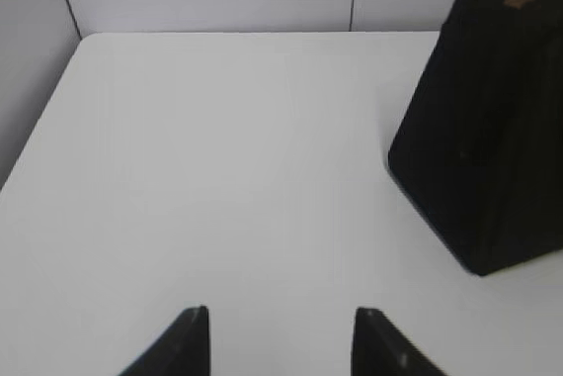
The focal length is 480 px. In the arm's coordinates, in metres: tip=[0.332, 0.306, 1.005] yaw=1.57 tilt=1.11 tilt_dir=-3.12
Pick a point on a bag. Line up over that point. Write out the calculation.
Bag: at (482, 152)
Going straight down, the gripper lands: below the picture
Offset right in the picture ≈ 0.139 m
Offset up in the picture ≈ 0.202 m
Picture right, in the arm's axes = (cos(yaw), sin(yaw)) = (cos(1.57), sin(1.57)) = (0.001, 1.000)
Picture up, in the arm's axes = (-sin(yaw), cos(yaw)) = (-1.000, 0.001)
Move = offset right × picture right + offset up × picture up = 0.139 × (0.001, 1.000) + 0.202 × (-1.000, 0.001) = (-0.202, 0.139) m
New position = tip + move = (0.332, 0.306) + (-0.202, 0.139) = (0.130, 0.445) m
Length of the move = √((-0.202)² + 0.139²) = 0.245 m
Lined up before moving (within 0.02 m)? 0.245 ≥ 0.02, so no
